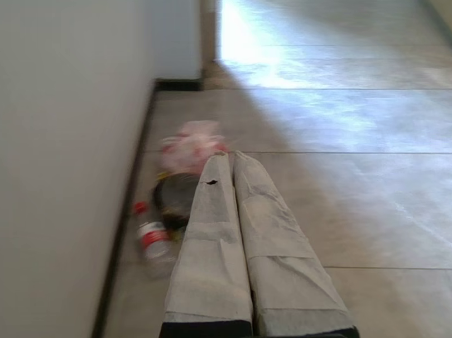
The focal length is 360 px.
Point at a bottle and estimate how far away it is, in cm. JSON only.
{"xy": [155, 242], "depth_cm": 85.3}
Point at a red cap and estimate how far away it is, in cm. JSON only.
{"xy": [140, 207], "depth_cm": 94.2}
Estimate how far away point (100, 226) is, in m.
0.778
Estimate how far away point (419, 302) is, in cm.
78.5
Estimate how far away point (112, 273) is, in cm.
84.8
